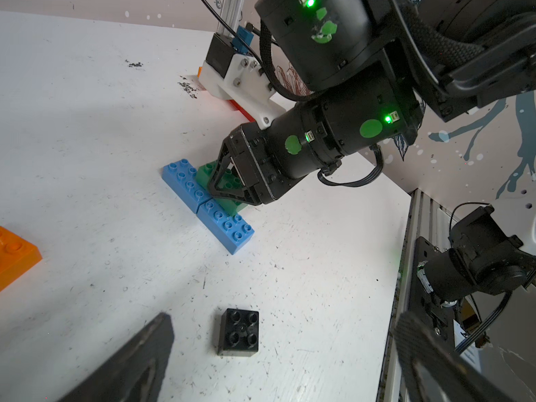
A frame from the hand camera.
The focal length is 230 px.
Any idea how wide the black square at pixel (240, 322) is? 34 millimeters
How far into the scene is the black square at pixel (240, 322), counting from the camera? 210 millimeters
